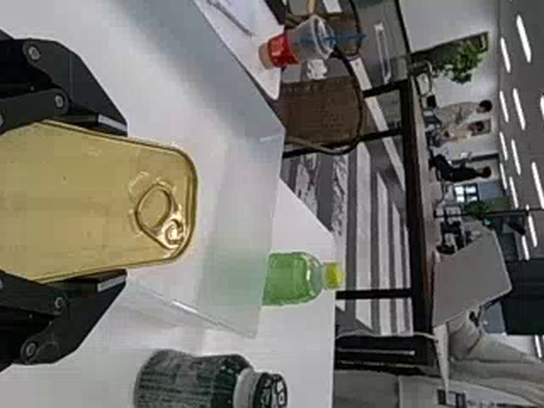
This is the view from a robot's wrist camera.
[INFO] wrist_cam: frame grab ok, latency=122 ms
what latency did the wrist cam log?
The logged latency was 122 ms.
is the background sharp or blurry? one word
Blurry
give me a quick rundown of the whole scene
The view is rotated sideways, with a black gripper holding a gold tin that has a pull ring. A green bottle with a yellow cap, a dark bottle and a red and clear cup sit on pale surfaces nearby. Behind them are a woven chair, desks, plants and a few people in a bright room.
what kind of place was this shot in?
It looks like an indoor office or lab space with desks and ceiling lights.
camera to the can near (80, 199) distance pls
around 138 mm
